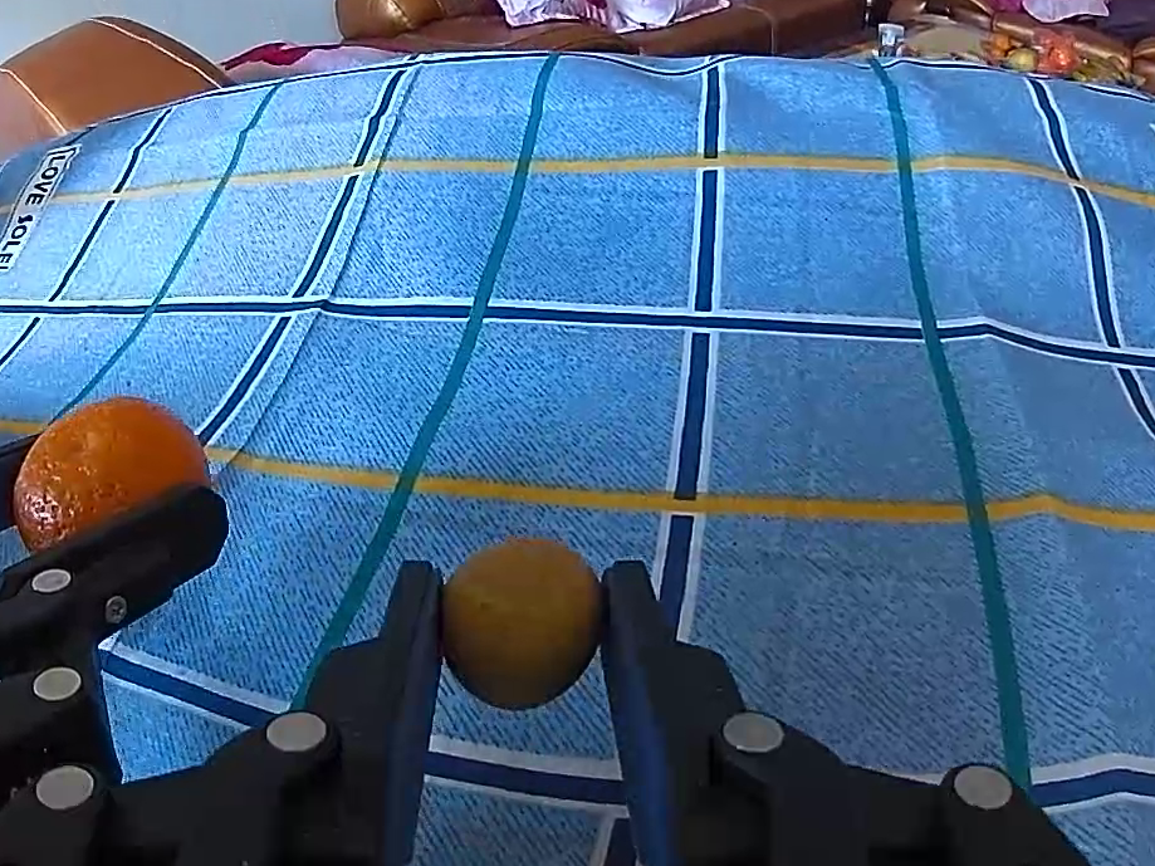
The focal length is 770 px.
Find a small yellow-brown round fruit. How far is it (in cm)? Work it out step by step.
Position in the image: (522, 605)
Edges: (520, 538), (520, 708)
Size in pixels = 708 - 538 = 170 px
Actual size ~ 2.6 cm
Depth = focal length * actual size / size in pixels = 770 * 2.6 / 170 = 11.8 cm
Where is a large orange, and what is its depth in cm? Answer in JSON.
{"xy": [103, 458], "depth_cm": 13.9}
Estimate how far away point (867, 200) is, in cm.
26.6
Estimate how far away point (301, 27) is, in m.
2.29
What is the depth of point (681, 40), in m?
2.12
